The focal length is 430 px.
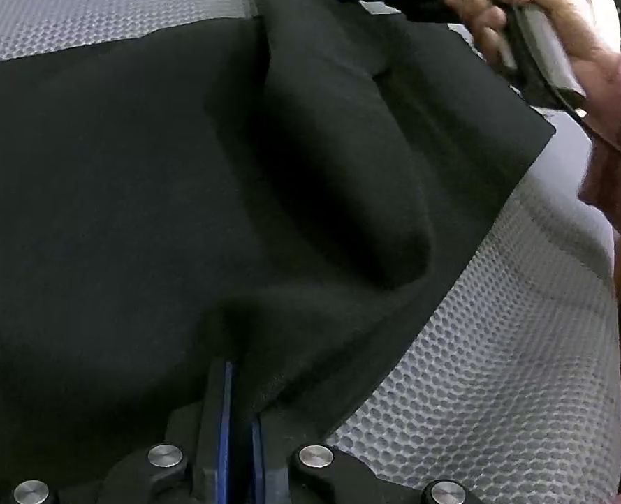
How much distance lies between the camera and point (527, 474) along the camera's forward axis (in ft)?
0.444

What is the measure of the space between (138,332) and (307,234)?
0.247 feet

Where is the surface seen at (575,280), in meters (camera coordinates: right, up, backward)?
(0.178, -0.017, -0.247)

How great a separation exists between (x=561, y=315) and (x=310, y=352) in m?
0.174

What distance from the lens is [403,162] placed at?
18.0cm

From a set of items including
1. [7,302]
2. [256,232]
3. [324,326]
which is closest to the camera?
[7,302]

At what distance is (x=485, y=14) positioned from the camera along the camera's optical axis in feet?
0.766

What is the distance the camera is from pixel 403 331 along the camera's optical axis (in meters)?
0.162

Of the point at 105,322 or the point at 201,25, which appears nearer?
the point at 105,322

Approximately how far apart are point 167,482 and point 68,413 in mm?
54

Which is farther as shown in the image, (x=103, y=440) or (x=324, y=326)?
(x=324, y=326)

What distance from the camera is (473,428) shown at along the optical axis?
0.153 meters

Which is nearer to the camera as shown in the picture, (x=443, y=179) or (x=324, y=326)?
(x=324, y=326)

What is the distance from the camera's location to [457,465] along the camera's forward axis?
0.139m

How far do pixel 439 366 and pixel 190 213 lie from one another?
0.117 metres

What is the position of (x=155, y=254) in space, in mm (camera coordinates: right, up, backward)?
(-51, -1, -135)

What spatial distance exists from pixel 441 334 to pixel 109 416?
0.135 meters

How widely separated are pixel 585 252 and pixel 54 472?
340 mm

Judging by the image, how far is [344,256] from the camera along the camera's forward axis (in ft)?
0.541

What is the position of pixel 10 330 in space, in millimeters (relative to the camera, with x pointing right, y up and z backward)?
(-85, -23, -99)

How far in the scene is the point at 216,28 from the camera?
0.647 ft

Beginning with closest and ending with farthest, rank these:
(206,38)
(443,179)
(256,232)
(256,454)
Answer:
(256,454) < (256,232) < (206,38) < (443,179)

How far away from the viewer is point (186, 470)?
0.233ft
